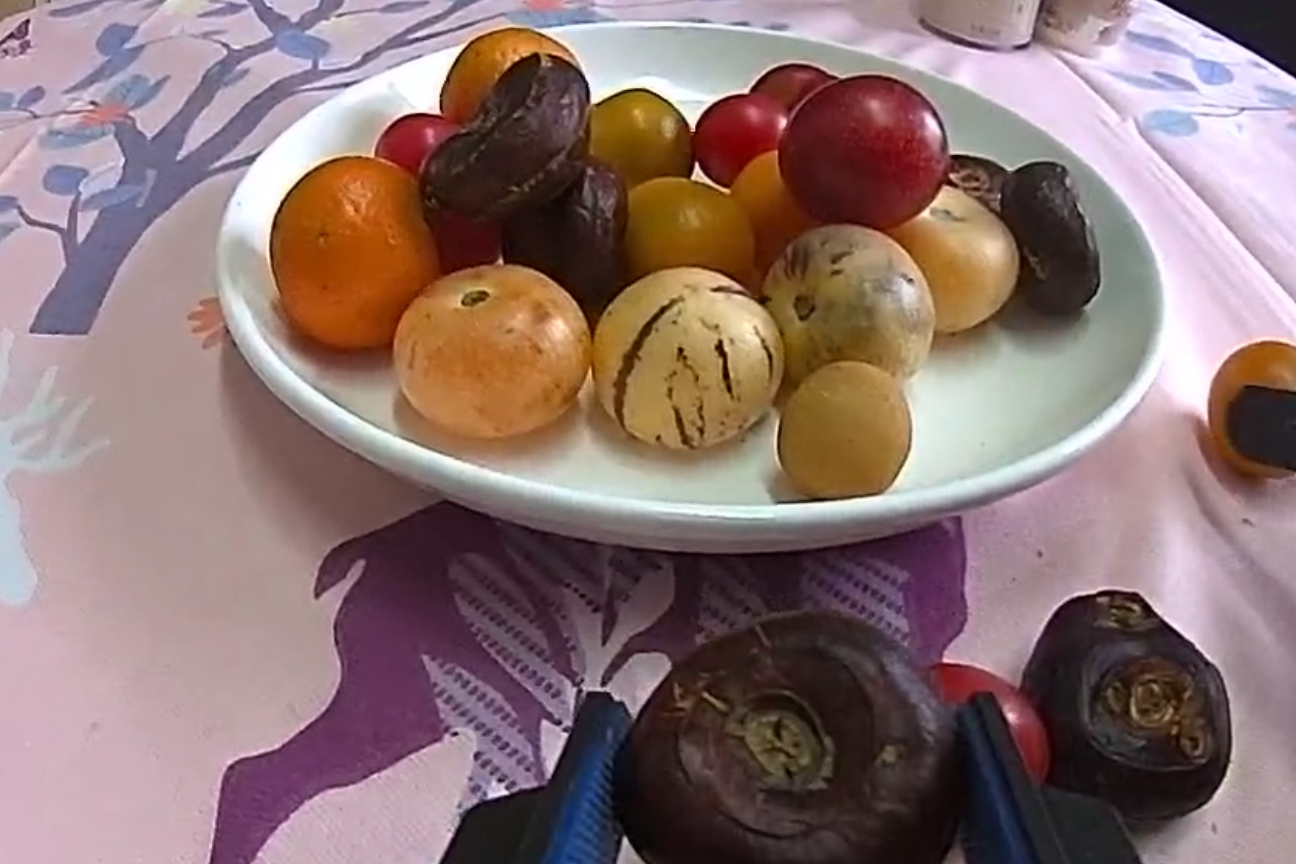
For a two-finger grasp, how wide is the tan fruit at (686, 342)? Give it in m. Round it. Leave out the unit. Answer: 0.04
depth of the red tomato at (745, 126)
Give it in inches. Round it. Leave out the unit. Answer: 10
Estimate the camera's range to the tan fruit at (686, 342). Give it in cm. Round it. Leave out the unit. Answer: 19
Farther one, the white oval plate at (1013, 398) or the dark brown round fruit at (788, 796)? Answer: white oval plate
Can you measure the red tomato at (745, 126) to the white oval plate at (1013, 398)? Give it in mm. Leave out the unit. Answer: 109
